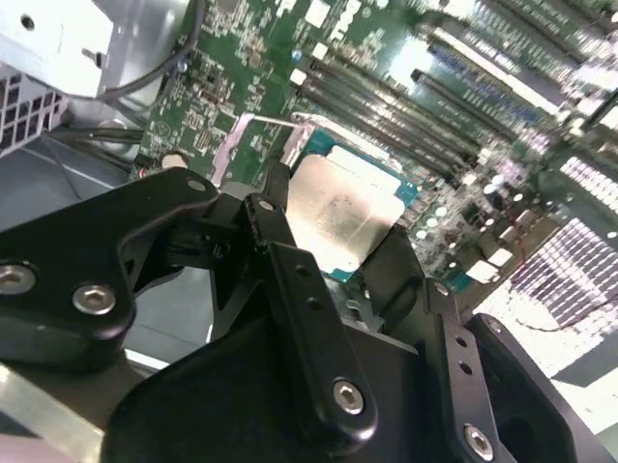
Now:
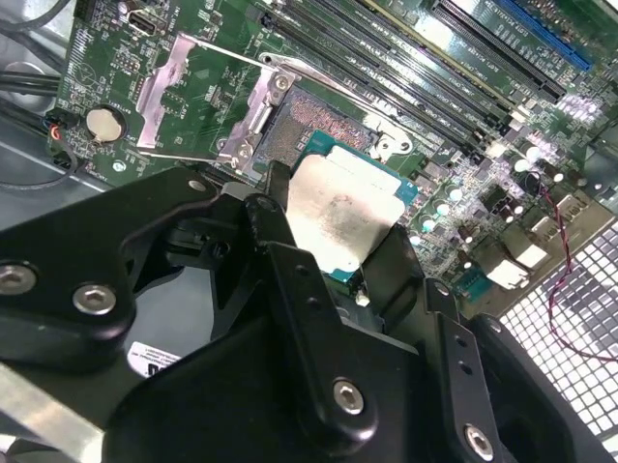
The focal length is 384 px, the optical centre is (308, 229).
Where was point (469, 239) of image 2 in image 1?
[453, 244]
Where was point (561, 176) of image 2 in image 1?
[521, 196]
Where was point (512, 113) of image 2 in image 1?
[479, 151]
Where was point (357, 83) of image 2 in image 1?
[364, 132]
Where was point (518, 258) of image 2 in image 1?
[490, 259]
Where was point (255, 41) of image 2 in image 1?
[289, 104]
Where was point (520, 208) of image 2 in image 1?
[491, 220]
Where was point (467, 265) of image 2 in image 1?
[452, 264]
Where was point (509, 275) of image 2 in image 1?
[483, 272]
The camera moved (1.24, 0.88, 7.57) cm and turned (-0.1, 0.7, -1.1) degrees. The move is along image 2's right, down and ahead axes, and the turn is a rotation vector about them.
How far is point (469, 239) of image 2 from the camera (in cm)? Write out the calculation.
Same point in image 1: (453, 244)
Lens distortion: small
With the camera's turn undone = (453, 244) rotated by (0.1, -0.7, 1.1) degrees = (447, 246)
Parallax in x = 447 − 469 = -22 px
Pixels from centre = 447 − 308 = 139 px
Depth = (focal length × move right − pixels from centre × move ahead) ÷ parallax = (384 × 1.24 − 139 × 7.57) ÷ (-22) = (476.16 − 1052.23) ÷ (-22) = -576.07 ÷ (-22) = 26.2 cm
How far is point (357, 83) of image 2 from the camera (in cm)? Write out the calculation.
Same point in image 1: (364, 132)
Lens distortion: small
With the camera's turn undone = (364, 132) rotated by (0.1, -0.7, 1.1) degrees = (361, 133)
Parallax in y = 133 − 83 = 50 px
Pixels from centre = 133 − 229 = -96 px
Depth = (focal length × move down − pixels from centre × move ahead) ÷ parallax = (384 × 0.88 − (-96) × 7.57) ÷ 50 = (337.92 − (-726.72)) ÷ 50 = 1064.64 ÷ 50 = 21.3 cm
